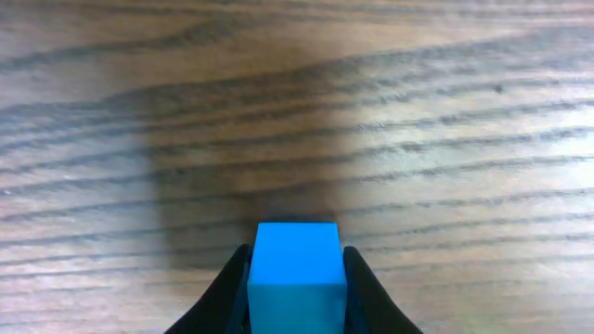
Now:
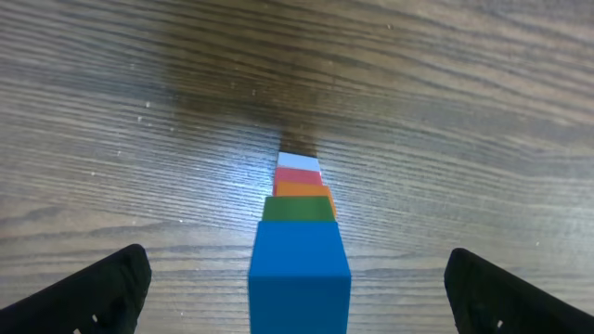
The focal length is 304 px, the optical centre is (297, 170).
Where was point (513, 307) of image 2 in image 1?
on the gripper
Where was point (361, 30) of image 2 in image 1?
out of view
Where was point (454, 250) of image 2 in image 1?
on the gripper
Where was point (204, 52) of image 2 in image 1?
out of view
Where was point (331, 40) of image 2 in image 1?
out of view
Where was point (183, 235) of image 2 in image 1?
out of view
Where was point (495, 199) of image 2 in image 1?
out of view
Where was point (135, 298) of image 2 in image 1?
on the gripper
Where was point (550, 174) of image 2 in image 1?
out of view
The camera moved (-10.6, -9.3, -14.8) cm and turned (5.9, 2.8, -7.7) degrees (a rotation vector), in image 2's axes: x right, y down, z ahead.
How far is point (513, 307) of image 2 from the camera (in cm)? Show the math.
In image 1: it moves with the camera, so can't triangulate
Estimated depth ≈ 6.8 cm
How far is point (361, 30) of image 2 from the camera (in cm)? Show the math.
In image 1: out of view, so can't triangulate
Estimated depth ≈ 17.6 cm
